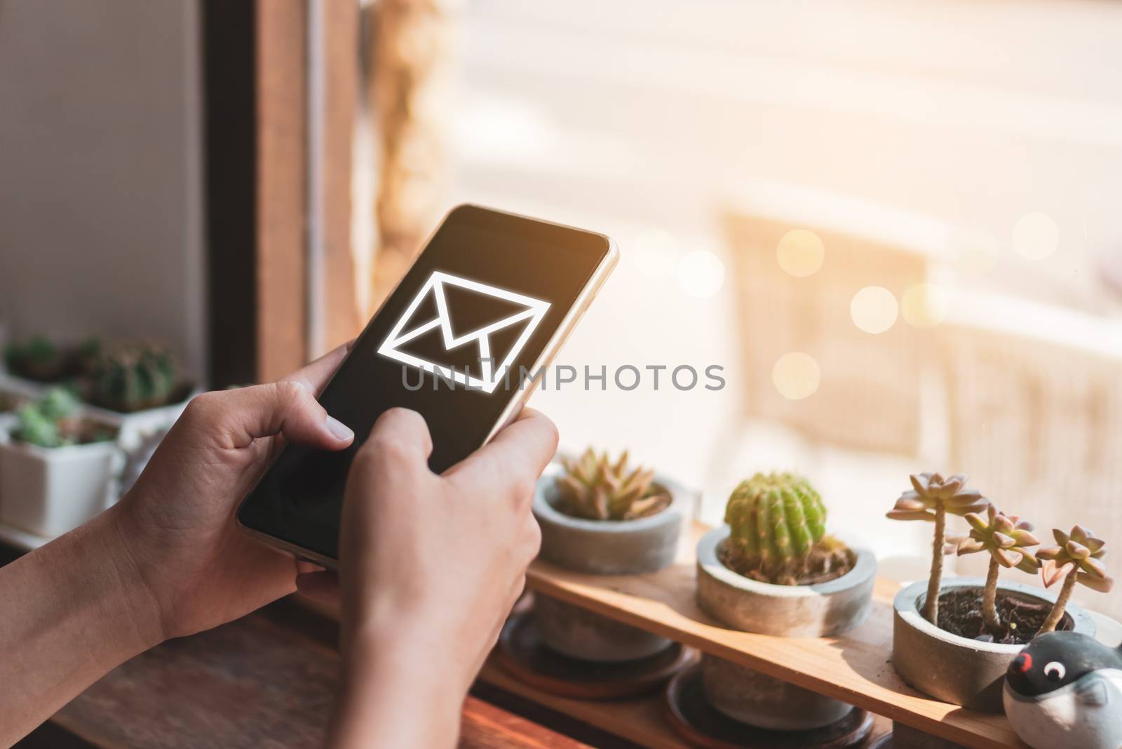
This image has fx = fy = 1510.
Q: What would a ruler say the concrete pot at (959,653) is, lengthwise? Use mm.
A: 82 mm.
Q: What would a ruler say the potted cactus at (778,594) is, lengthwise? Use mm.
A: 114 mm.
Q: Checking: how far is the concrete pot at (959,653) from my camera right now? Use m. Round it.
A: 0.60 m.
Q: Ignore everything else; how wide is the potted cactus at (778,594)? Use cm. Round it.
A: 8 cm.
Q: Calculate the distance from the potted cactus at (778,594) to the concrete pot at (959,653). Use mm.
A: 84 mm.
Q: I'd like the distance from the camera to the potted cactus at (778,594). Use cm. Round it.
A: 65 cm.
